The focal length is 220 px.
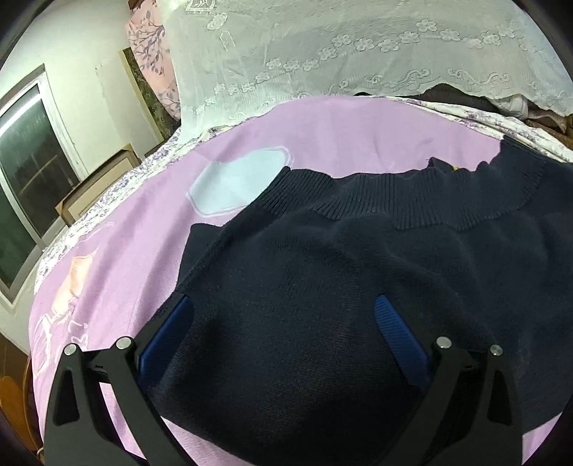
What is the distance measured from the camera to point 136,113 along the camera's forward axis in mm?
1071

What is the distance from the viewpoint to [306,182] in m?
0.191

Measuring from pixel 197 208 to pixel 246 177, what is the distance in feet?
0.267

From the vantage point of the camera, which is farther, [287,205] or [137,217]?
[137,217]

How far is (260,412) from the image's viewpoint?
0.079 metres

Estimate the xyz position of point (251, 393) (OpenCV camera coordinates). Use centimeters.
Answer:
(-1.6, 7.8, 8.8)

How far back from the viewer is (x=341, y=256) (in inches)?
5.03

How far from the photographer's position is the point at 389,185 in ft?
0.536

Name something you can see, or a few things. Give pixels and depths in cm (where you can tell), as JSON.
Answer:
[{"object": "white lace cloth", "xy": [322, 54]}, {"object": "window", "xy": [25, 172]}, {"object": "cardboard box", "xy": [96, 183]}, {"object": "navy knit sweater", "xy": [322, 287], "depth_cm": 12.0}, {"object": "lilac blanket", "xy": [143, 251], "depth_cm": 24.7}]

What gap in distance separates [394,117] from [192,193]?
13.84 inches

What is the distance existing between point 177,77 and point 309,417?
1.020 m

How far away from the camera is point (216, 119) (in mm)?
673

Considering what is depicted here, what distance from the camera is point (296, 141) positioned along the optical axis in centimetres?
34.2

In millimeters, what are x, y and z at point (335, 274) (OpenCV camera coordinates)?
(29, 23, 123)

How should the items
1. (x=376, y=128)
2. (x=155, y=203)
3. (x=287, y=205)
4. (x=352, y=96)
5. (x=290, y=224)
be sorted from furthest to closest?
(x=352, y=96) > (x=155, y=203) > (x=376, y=128) > (x=287, y=205) > (x=290, y=224)

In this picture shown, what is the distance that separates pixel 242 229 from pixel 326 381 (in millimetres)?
127

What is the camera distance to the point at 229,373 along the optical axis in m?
0.098

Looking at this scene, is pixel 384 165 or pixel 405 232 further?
pixel 384 165
